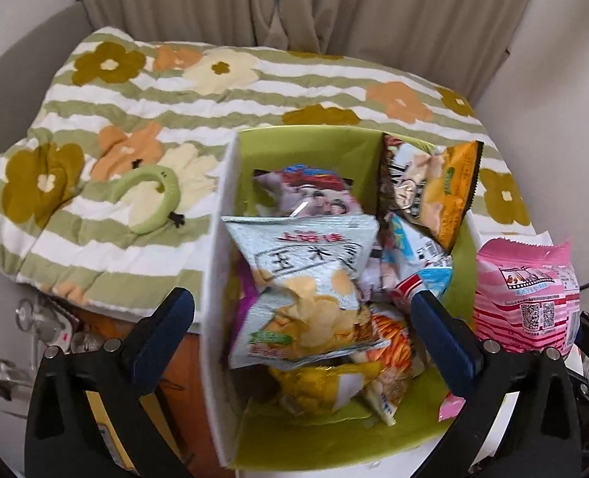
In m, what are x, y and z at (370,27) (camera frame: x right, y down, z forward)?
(0.357, -1.003, 0.881)

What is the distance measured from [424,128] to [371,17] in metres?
0.627

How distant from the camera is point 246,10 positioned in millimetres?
815

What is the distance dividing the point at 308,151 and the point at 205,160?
432 mm

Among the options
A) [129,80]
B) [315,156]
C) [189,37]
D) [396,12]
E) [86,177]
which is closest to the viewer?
[315,156]

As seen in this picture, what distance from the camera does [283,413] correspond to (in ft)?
0.770

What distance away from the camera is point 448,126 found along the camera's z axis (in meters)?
0.857

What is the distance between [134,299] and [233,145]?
0.409m

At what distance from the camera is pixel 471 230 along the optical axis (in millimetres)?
231

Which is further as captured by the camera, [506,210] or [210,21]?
[210,21]

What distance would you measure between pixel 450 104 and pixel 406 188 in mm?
1116

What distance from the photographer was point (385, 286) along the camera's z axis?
10.46 inches

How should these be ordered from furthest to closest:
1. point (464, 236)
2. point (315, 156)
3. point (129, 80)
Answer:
1. point (129, 80)
2. point (315, 156)
3. point (464, 236)

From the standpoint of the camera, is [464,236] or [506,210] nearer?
[464,236]

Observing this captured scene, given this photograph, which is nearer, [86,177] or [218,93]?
[86,177]

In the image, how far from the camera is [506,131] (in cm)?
93.3

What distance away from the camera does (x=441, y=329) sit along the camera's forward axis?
0.273ft

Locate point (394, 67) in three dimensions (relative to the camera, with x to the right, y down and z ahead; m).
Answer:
(0.536, -0.914, 1.079)

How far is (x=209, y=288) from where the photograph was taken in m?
0.173

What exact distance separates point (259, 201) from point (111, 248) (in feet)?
1.400

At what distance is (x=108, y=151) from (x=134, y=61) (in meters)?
0.472

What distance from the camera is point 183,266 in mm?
490

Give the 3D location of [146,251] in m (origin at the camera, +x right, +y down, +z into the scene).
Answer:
(-0.324, 0.031, 0.497)
